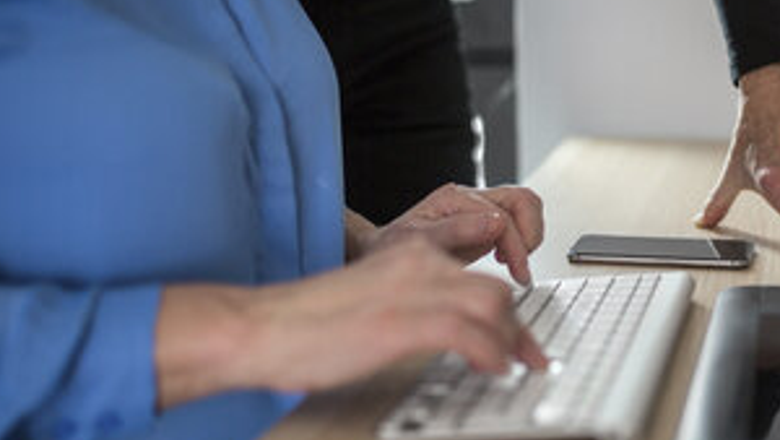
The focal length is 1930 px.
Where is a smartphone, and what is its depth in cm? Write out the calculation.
Position in the image: (661, 251)
Endpoints: (570, 248), (752, 253)
Size in the image = sqrt((752 - 570)^2 + (253 - 248)^2) = 182 px
Actual size: about 13.8 cm
Depth = focal length * actual size / size in the image = 1930 * 13.8 / 182 = 146.3 cm
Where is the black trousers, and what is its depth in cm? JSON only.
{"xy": [396, 82], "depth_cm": 175.4}
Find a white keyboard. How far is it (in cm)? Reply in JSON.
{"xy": [575, 381], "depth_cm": 110.2}
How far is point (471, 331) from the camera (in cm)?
107.4
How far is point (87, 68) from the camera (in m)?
1.11
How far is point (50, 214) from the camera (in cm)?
110.5
